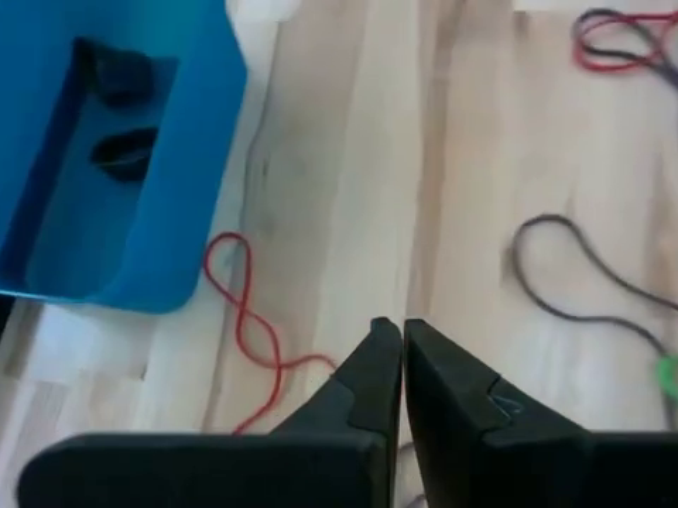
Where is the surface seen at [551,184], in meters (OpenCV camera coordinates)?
(0.107, -0.035, 0.226)

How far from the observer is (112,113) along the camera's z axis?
298 millimetres

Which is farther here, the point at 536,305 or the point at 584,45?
the point at 584,45

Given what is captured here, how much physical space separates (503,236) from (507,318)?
0.041m

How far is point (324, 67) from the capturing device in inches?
10.94

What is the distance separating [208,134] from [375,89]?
0.320 feet

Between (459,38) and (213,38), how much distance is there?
0.452 feet

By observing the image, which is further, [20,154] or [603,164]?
[20,154]

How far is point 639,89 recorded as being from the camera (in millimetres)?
230

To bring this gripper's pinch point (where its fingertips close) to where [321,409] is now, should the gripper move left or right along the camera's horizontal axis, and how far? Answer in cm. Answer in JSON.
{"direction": "left", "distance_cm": 1.8}

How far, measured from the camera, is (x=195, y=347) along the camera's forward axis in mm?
241

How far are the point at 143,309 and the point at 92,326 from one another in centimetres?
5.5

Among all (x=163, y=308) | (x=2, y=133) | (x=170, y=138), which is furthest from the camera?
(x=2, y=133)

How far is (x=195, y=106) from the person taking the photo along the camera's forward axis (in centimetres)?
22.8

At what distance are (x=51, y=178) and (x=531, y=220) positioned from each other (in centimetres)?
28.1

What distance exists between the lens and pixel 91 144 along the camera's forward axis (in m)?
0.294

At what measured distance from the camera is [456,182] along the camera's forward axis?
0.778ft

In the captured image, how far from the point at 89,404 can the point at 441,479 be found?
23.0 centimetres

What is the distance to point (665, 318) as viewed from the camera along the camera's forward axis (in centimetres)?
19.6

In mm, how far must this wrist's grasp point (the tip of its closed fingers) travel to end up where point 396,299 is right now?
117

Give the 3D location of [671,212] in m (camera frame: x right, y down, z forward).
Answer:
(0.158, -0.020, 0.209)

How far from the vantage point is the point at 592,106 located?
23.3 centimetres

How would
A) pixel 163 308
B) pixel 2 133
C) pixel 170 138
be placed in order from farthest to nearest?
1. pixel 2 133
2. pixel 163 308
3. pixel 170 138

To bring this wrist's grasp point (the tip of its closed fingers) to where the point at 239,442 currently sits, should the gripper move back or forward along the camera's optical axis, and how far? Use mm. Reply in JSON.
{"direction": "back", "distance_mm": 74}

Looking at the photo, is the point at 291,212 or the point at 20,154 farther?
the point at 20,154

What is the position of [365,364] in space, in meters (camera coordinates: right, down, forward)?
(0.005, 0.019, 0.079)

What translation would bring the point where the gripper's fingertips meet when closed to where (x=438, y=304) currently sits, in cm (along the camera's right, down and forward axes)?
(3.3, 0.4, 11.1)
